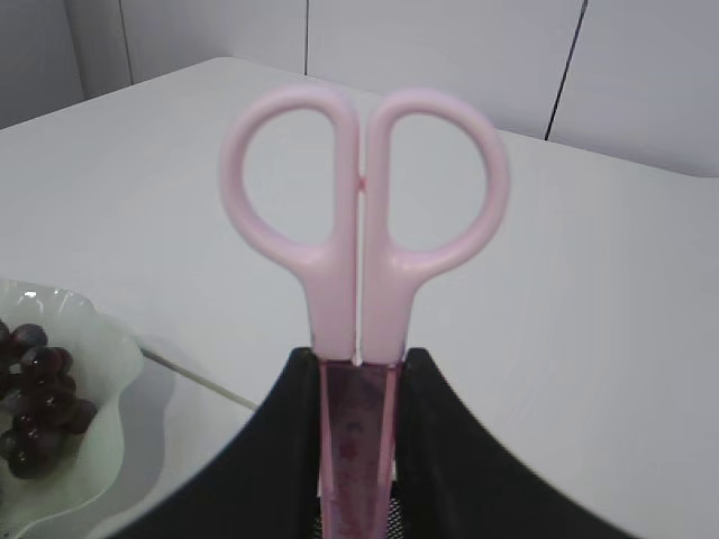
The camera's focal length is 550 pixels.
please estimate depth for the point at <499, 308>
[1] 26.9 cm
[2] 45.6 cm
[2] 45.6 cm
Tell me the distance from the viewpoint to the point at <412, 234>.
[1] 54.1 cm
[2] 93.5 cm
[1] 54.1 cm
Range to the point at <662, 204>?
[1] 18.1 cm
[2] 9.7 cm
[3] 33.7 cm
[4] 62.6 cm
[4] 62.6 cm
